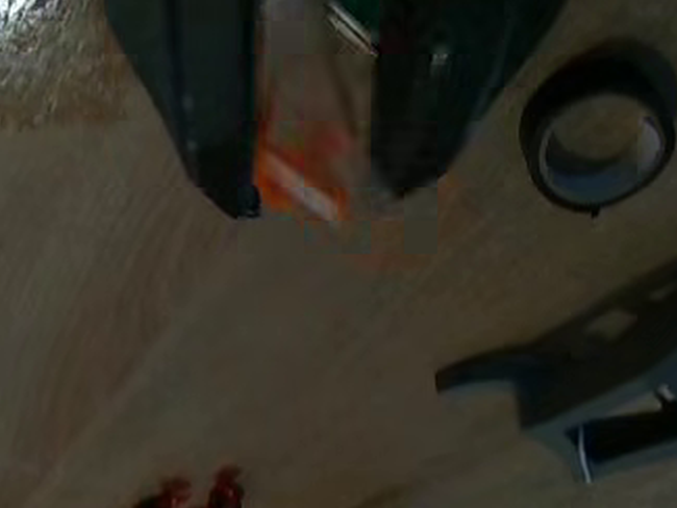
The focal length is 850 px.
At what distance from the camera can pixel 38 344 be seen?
0.977 feet

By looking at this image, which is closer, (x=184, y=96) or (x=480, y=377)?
(x=184, y=96)

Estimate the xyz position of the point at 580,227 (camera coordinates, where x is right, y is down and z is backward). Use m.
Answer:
(0.079, -0.008, -0.290)

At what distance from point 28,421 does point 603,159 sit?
24.3 cm

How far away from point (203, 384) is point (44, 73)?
159 millimetres

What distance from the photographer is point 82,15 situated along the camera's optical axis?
7.97 inches

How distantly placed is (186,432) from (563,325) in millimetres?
163

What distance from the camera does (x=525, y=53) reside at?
0.08 meters

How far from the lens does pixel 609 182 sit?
0.25 meters

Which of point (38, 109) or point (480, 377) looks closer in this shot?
point (38, 109)

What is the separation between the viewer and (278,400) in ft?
1.16

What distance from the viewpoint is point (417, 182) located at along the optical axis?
3.95 inches

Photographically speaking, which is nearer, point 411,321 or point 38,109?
point 38,109

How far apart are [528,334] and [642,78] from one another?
0.412 ft

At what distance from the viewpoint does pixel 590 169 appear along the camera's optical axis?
0.25 meters

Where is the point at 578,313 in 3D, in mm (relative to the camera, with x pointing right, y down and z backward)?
(89, 23, -330)

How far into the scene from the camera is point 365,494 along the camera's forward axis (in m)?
0.44

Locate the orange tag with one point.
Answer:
(301, 175)
